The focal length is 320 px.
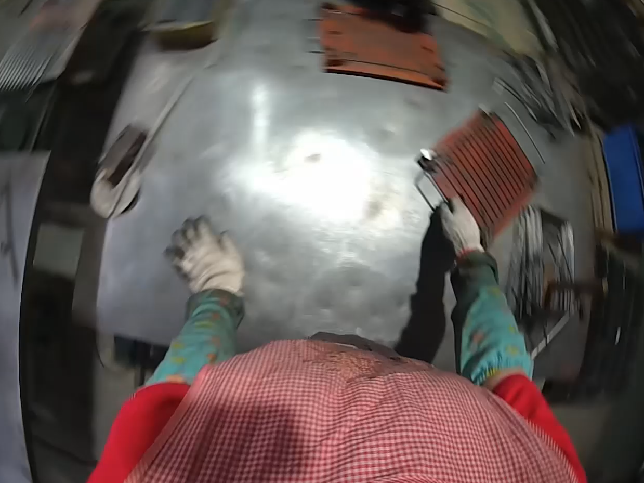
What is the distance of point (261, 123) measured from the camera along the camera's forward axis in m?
0.61

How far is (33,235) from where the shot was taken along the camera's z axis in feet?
1.33

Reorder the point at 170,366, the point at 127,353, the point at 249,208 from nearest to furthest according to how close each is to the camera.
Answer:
the point at 170,366, the point at 249,208, the point at 127,353

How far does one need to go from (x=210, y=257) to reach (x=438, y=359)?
50.2cm

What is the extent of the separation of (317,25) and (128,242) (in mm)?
669

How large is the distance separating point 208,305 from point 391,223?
1.236ft

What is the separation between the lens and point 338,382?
0.826ft

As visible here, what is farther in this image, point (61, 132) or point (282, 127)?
point (61, 132)

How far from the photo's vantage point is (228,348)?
0.39 metres

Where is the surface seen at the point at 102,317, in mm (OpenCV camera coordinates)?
(-460, 160, 547)

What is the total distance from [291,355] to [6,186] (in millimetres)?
639

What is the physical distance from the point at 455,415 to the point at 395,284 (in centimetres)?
41.0

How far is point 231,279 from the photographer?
20.87 inches

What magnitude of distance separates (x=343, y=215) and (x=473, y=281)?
0.908 ft

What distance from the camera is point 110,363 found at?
111.0 cm

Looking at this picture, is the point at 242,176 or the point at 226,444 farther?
the point at 242,176

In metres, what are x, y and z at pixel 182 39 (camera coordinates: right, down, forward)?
(-0.323, -0.523, 0.635)

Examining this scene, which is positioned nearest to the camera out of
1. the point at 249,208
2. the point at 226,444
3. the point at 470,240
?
the point at 226,444

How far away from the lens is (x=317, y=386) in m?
0.23

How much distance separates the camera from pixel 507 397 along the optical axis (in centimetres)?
25.3

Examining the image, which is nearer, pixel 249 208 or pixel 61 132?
pixel 249 208

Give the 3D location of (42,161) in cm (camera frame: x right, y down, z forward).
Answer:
(-50.6, -16.4, 41.3)

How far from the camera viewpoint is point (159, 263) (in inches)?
21.55
